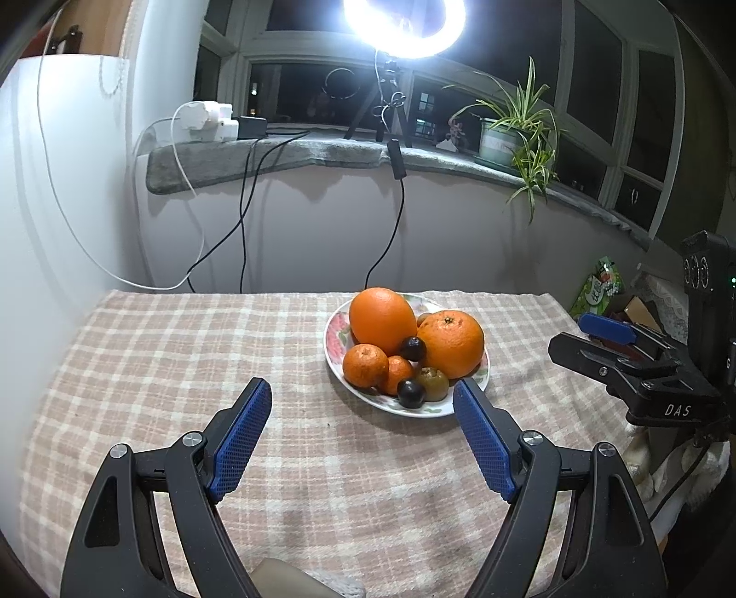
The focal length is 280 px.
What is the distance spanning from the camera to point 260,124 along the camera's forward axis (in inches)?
16.23

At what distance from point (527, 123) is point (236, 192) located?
600 millimetres

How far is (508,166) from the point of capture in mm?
518

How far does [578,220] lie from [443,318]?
627 mm

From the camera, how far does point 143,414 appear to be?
19.8 centimetres

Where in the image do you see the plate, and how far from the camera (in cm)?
[334, 343], 28.5 cm

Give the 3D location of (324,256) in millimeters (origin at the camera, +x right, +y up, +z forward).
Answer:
(-75, 95, 539)

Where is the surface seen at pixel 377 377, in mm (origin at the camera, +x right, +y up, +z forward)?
(13, -60, 229)

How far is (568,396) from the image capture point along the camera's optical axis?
0.283 meters

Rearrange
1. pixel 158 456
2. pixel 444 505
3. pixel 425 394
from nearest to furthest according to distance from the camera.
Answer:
pixel 158 456 → pixel 444 505 → pixel 425 394

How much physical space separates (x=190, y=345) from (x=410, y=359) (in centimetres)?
24.6

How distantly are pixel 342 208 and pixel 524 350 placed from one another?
38.2 centimetres

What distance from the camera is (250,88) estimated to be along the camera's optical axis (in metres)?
0.861

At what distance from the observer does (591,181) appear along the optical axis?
1.296m

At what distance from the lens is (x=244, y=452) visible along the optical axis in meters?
0.082

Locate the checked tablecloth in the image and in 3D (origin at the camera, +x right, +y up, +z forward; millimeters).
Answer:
[184,350], at (-204, -51, 275)

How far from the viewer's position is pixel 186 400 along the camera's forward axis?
0.227 metres

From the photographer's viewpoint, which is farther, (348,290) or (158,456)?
(348,290)

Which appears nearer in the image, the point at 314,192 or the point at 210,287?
the point at 314,192

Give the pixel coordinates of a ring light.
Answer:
(404, 23)
